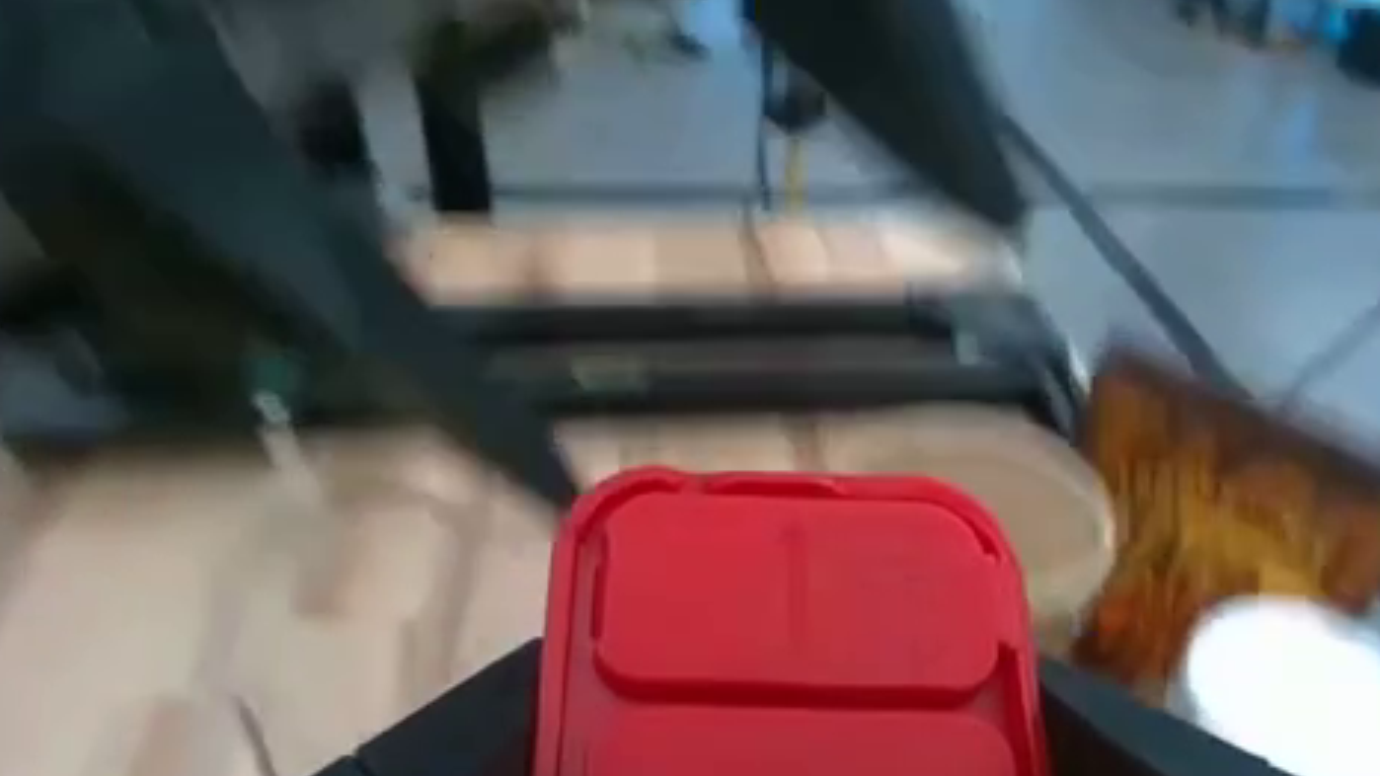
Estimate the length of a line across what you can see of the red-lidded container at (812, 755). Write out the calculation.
Physical size ≈ 4.6 cm
Endpoints: (537, 755), (1046, 755)
Apparent size = 1046 − 537 = 509 px
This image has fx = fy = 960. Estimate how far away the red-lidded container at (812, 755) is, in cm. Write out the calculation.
Depth = focal length × physical size / apparent size = 960 × 4.6 / 509 = 8.7 cm
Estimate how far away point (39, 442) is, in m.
0.358
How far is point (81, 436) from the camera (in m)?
0.360
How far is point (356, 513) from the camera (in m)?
0.359
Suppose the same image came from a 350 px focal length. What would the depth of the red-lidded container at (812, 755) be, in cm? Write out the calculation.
Depth = focal length × physical size / apparent size = 350 × 4.6 / 509 = 3.2 cm
